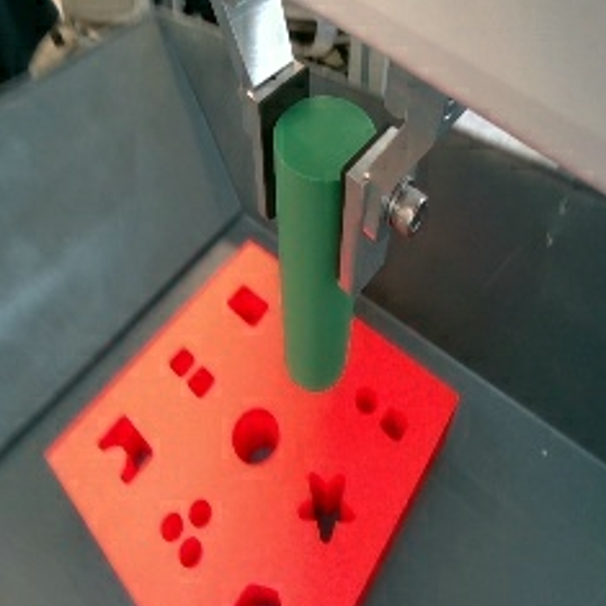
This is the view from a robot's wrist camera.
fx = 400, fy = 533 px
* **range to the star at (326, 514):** 30.0 cm.
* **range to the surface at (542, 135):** 6.6 cm.
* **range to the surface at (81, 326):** 39.7 cm.
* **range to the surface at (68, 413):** 37.4 cm.
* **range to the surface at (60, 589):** 29.8 cm.
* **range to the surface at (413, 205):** 10.7 cm.
